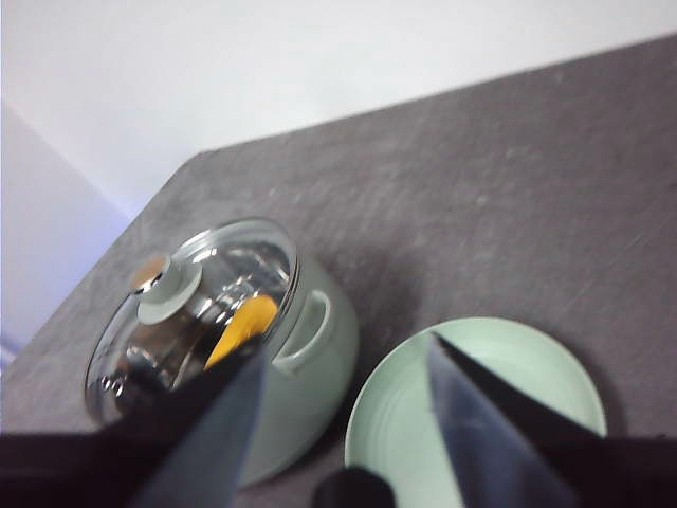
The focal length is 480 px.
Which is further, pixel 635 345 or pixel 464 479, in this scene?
pixel 635 345

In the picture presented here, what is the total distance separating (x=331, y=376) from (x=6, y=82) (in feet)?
4.289

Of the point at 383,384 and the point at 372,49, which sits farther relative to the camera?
the point at 372,49

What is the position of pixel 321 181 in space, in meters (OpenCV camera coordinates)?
(-0.042, -0.116, 0.776)

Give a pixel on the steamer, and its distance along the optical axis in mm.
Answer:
(307, 361), 376 mm

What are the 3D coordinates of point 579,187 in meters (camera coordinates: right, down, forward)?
(0.240, -0.067, 0.495)

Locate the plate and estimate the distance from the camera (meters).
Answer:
(529, 365), 0.386 meters

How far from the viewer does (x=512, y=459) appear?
82mm

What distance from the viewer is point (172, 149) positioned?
1205mm

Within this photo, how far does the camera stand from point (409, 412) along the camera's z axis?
0.416 m

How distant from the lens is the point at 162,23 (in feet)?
2.951

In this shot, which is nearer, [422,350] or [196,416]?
[196,416]

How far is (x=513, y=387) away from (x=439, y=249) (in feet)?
1.461

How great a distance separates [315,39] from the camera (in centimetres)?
80.5

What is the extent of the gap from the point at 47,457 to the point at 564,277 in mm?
444

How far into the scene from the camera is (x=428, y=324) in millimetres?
473

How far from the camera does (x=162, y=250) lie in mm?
893

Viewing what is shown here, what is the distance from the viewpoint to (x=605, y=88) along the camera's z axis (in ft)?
1.909

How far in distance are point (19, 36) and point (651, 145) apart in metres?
1.260
